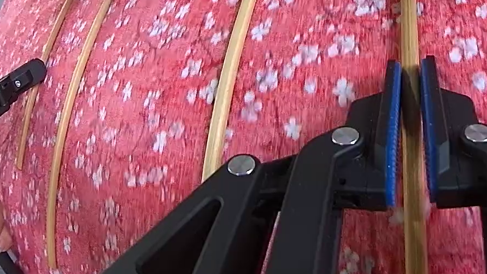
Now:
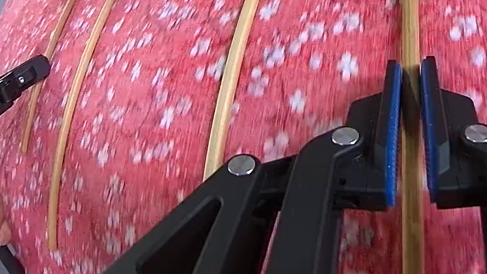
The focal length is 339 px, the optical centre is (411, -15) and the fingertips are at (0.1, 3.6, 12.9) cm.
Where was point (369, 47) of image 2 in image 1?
[366, 71]
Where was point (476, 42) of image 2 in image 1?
[477, 66]
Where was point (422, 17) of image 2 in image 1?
[421, 38]
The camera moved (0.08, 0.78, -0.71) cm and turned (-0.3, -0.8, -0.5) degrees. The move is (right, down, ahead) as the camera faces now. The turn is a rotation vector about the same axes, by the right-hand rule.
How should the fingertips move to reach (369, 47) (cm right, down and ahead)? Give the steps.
Match in image 1: (366, 71)
Lens distortion: small
Corrected for the turn = (366, 71) rotated by (0.3, 0.8, 0.5) degrees = (370, 69)
Disparity in y = 69 − 47 = 22 px
Pixels from centre = 69 − (-15) = 84 px
Depth = (focal length × move down − pixels from centre × move ahead) / disparity = (339 × 0.78 − 84 × (-0.71)) / 22 = (264.42 − (-59.64)) / 22 = 324.06 / 22 = 14.7 cm
Right of the camera = (x − centre x) × depth / focal length = (369 − 411) × 14.7 / 339 = -1.8 cm
Down from the camera = (y − centre y) × depth / focal length = (47 − (-15)) × 14.7 / 339 = 2.7 cm
From the fingertips = (right, down, depth) − fingertips = (-1.8, 2.7, 14.7) − (0.1, 3.6, 12.9) = (-1.9, -0.9, 1.8) cm
Is that point where the fingertips would close? no
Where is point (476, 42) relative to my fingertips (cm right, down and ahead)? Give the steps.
Match in image 1: (477, 66)
Lens distortion: small
Corrected for the turn = (477, 66) rotated by (0.3, 0.8, 0.5) degrees = (481, 65)
Disparity in y = 65 − 42 = 23 px
Pixels from centre = 65 − (-15) = 80 px
Depth = (focal length × move down − pixels from centre × move ahead) / disparity = (339 × 0.78 − 80 × (-0.71)) / 23 = (264.42 − (-56.8)) / 23 = 321.22 / 23 = 14.0 cm
Right of the camera = (x − centre x) × depth / focal length = (476 − 411) × 14.0 / 339 = 2.7 cm
Down from the camera = (y − centre y) × depth / focal length = (42 − (-15)) × 14.0 / 339 = 2.4 cm
From the fingertips = (right, down, depth) − fingertips = (2.7, 2.4, 14.0) − (0.1, 3.6, 12.9) = (2.6, -1.2, 1.1) cm
Is that point where the fingertips would close? maybe
